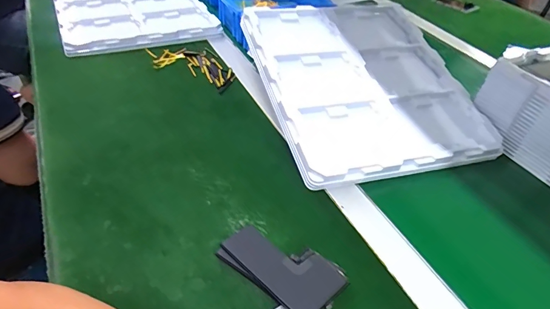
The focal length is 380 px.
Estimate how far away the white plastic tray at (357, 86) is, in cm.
55.0
